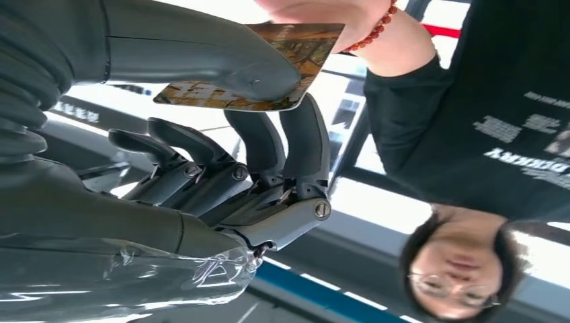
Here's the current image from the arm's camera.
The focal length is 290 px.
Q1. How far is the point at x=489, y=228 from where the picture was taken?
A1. It's 0.593m away.

